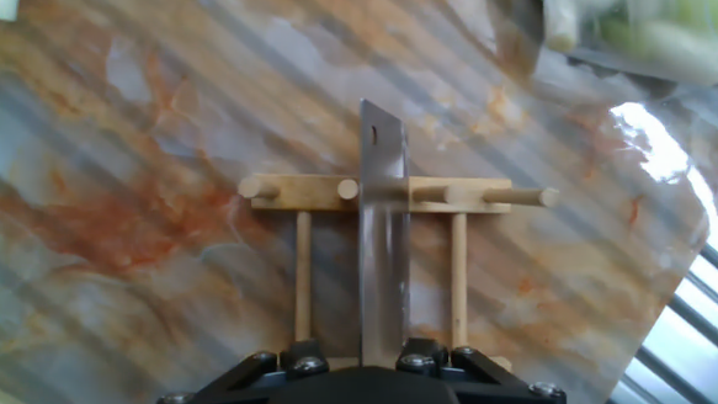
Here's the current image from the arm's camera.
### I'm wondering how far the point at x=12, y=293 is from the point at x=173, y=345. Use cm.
9.7 centimeters

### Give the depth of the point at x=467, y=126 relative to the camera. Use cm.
35.1 centimeters

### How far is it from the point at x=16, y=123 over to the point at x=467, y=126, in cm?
27.1 centimeters

